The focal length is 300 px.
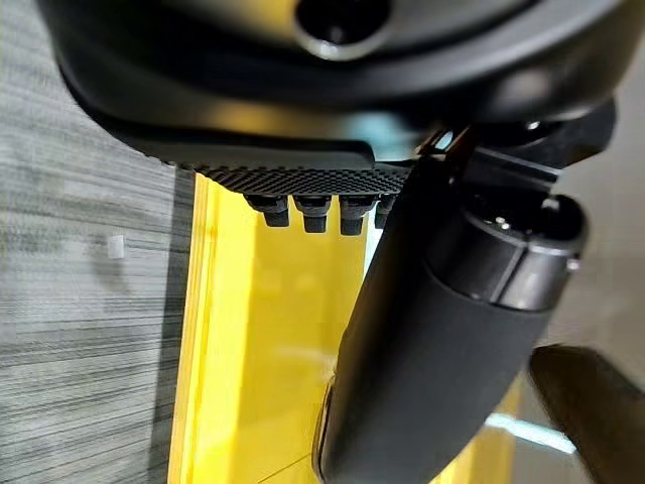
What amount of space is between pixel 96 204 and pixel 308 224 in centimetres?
54.3

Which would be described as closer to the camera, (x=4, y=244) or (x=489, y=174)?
(x=489, y=174)

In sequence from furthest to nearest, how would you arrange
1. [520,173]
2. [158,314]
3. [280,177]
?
[158,314]
[280,177]
[520,173]

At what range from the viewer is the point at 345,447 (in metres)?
0.095

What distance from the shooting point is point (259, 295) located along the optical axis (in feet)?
1.882

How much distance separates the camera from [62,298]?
20.26 inches

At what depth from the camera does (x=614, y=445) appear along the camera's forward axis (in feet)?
0.291

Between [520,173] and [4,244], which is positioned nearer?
[520,173]

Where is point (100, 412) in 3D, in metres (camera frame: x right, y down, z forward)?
(-0.441, 0.296, 0.566)

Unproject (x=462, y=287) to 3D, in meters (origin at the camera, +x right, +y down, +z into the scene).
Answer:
(0.026, 0.007, 0.063)

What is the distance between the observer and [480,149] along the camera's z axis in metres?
0.063

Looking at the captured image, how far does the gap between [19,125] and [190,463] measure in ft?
1.935

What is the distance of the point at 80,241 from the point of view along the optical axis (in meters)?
0.526

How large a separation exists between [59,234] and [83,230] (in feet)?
0.104

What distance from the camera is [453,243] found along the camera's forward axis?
6.2 cm

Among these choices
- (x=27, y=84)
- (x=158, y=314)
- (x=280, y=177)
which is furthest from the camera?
(x=158, y=314)

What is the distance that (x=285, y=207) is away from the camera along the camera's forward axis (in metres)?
0.157

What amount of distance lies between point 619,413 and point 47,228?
0.691 metres

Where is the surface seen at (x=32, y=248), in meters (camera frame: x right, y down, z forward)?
(-0.483, -0.008, 0.481)

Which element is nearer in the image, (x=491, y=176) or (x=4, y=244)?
(x=491, y=176)

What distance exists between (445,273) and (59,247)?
0.657m

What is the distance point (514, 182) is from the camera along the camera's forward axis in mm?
65

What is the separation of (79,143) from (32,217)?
0.459 ft
